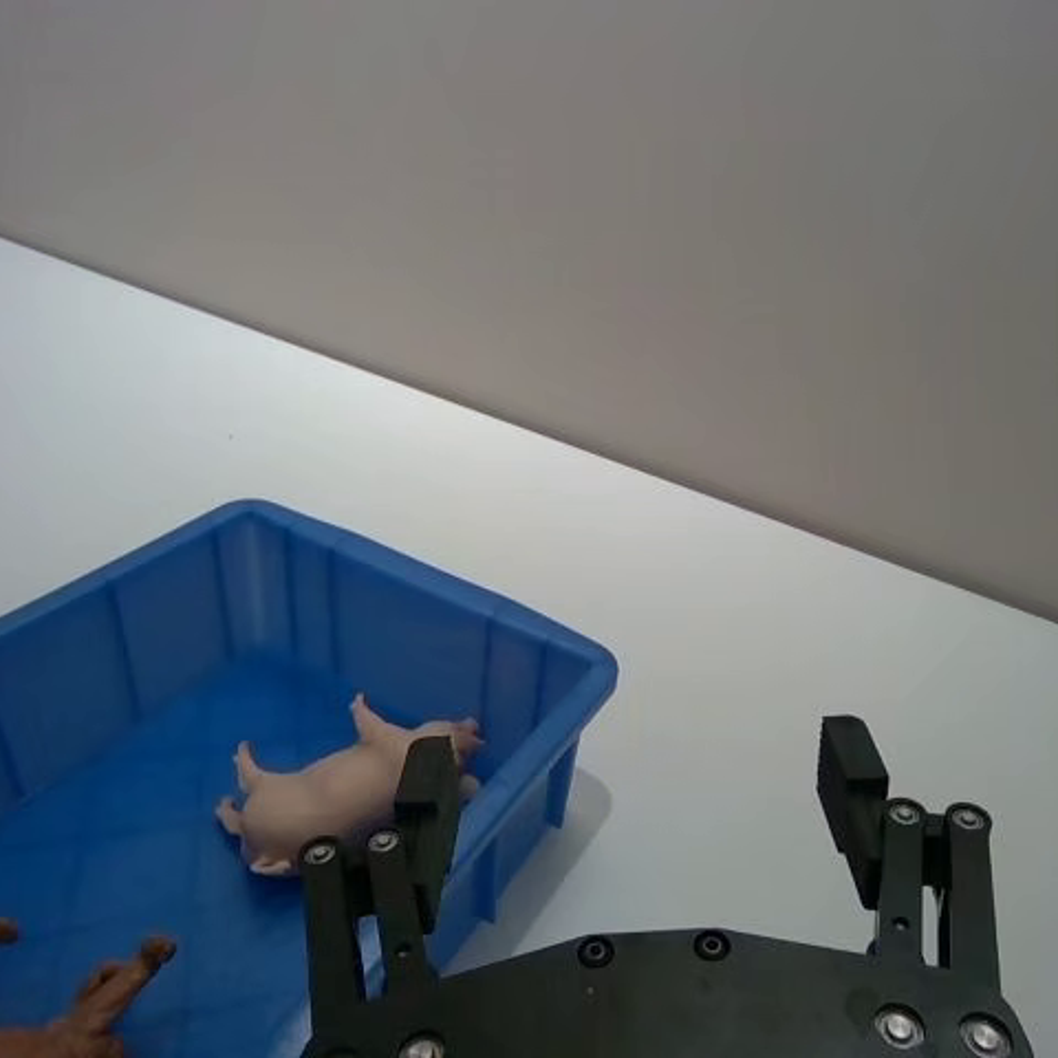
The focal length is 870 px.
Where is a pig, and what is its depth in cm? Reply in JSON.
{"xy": [340, 794], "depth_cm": 29.4}
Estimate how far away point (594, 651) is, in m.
0.307
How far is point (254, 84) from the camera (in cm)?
58.9
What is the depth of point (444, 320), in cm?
61.5
